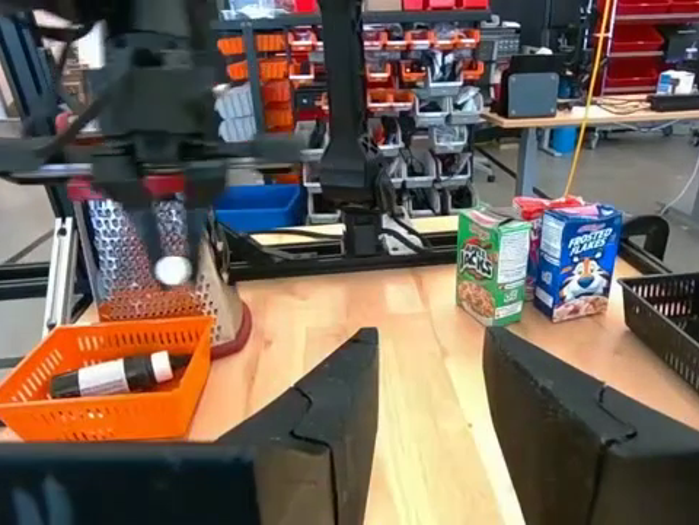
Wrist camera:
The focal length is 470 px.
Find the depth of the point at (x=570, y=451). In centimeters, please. 6.4 centimeters.
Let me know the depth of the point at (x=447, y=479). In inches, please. 13.4 inches.
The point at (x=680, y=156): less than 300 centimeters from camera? No.
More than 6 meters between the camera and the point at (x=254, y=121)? No.
